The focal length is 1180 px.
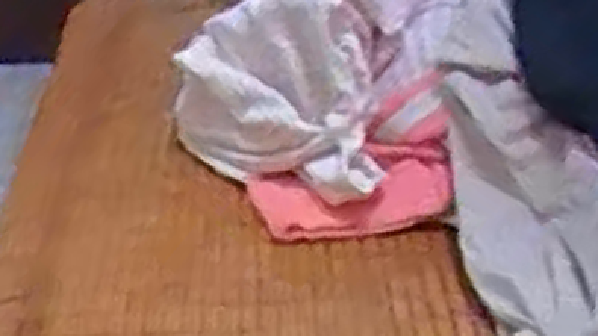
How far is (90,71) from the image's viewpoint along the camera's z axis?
1.494 meters

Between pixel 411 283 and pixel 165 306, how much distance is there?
0.616 ft

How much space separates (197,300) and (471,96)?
271 millimetres

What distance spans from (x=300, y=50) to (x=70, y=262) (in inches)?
10.61

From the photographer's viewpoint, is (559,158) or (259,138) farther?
(259,138)

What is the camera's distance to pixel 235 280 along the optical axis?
3.007 ft

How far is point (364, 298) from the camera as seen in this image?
2.941 feet

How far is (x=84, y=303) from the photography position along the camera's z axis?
0.897 m

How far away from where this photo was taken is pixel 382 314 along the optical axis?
869 millimetres

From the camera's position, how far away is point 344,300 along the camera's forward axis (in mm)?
899

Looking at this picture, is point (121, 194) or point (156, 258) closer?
point (156, 258)

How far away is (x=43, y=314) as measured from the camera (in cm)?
88.7

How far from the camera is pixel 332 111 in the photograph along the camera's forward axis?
3.299 feet

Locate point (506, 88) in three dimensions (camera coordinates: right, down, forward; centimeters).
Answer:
(16.0, -6.1, 92.7)

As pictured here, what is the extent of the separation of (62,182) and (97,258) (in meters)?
0.217

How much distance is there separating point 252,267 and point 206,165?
0.665 ft

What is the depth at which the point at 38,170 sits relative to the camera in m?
1.188

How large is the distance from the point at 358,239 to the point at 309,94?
0.139 meters

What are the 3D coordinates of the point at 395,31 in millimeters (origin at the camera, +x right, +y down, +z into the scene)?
(90, -128, 1114)

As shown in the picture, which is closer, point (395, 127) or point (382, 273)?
point (382, 273)

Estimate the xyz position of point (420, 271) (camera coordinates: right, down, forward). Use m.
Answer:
(0.093, 0.080, 0.916)
